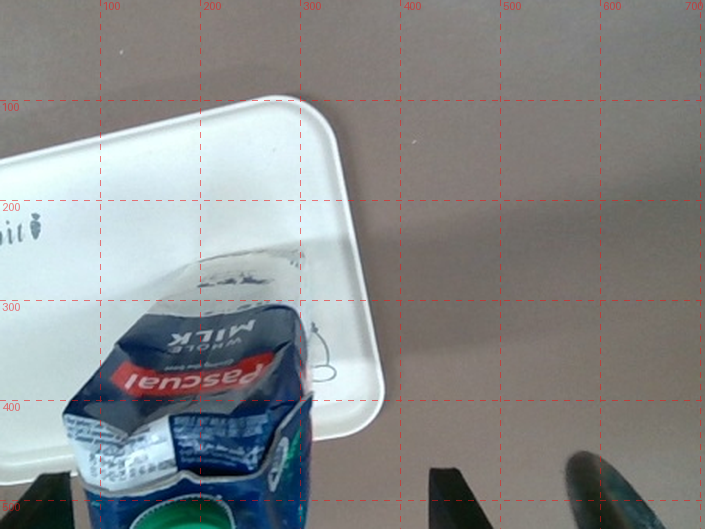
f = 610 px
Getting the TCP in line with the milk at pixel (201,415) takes 1.4 cm left and 1.5 cm up.
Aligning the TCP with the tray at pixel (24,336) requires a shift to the left.
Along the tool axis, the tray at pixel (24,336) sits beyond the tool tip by 23.7 cm.
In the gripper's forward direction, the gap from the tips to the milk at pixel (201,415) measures 0.9 cm.
